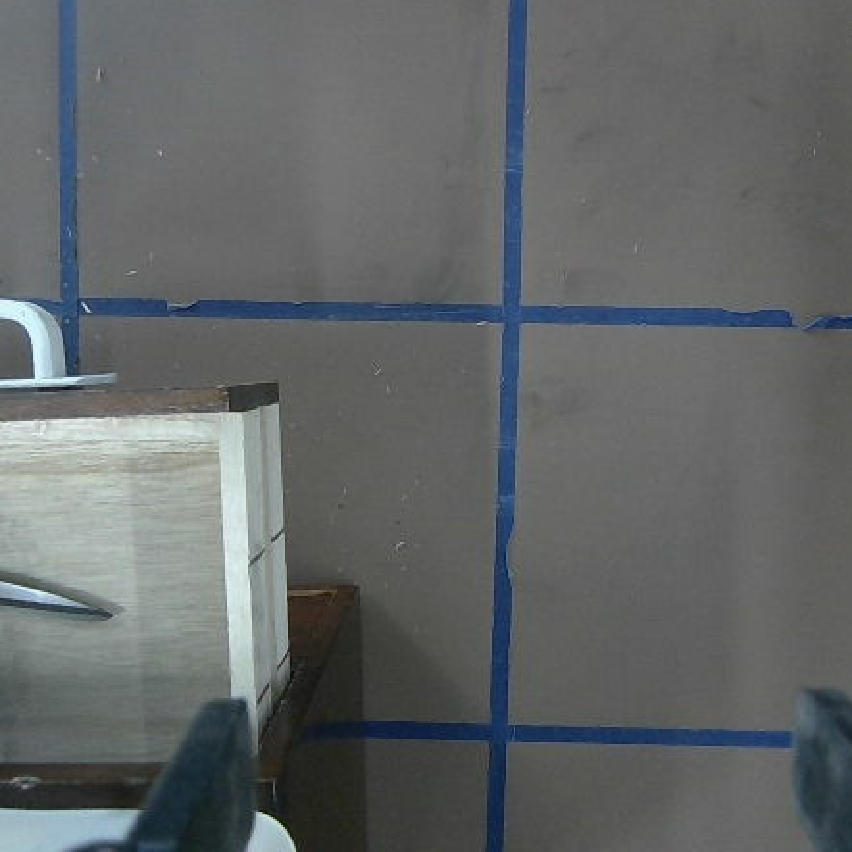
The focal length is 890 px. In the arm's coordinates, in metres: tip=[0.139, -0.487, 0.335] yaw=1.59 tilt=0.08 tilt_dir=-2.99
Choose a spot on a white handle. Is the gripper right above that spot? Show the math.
White handle: pixel (29, 314)
Where the gripper would land: (484, 482)
Error right in the picture: about -0.245 m
Error up in the picture: about 0.098 m
Picture right, in the arm's axes = (cos(yaw), sin(yaw)) = (cos(1.59), sin(1.59)) = (-0.019, 1.000)
Picture up, in the arm's axes = (-sin(yaw), cos(yaw)) = (-1.000, -0.019)
Move = error right * picture right + error up * picture up = -0.245 * (-0.019, 1.000) + 0.098 * (-1.000, -0.019) = (-0.093, -0.247) m
New position = tip + move = (0.139, -0.487) + (-0.093, -0.247) = (0.046, -0.734) m
Distance to move = sqrt((-0.093)^2 + (-0.247)^2) = 0.264 m
Lined up (within 0.02 m)? 0.264 >= 0.02, so no
